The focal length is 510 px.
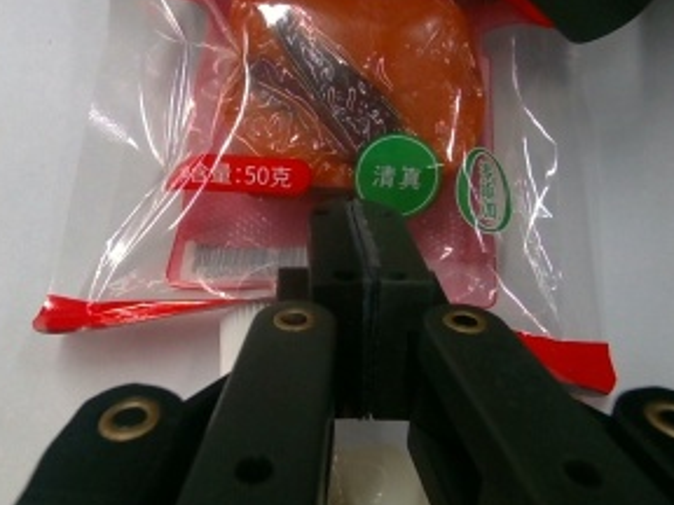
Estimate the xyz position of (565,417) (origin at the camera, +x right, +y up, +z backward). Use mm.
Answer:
(25, -18, -56)

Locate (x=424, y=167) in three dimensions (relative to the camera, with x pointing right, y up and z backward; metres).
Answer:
(0.017, 0.016, -0.098)

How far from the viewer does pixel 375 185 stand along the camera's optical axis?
0.10m

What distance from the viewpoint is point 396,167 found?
98 mm

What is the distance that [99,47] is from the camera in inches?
5.63

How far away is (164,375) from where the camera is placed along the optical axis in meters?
0.11

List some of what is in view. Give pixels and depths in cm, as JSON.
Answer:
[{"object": "snack packet", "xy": [347, 106], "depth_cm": 10.0}]

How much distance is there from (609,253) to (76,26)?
15.9cm

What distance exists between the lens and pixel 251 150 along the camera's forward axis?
99mm

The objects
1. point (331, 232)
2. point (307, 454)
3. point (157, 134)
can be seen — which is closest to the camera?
point (307, 454)

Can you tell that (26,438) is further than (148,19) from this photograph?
No

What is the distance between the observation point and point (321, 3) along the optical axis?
10.7 centimetres

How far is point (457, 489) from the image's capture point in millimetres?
69

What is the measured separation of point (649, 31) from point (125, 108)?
0.15m

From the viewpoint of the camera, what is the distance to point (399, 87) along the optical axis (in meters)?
0.10

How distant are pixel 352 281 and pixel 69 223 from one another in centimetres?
8.2

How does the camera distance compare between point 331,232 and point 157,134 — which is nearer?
point 331,232

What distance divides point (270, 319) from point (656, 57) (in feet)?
0.48
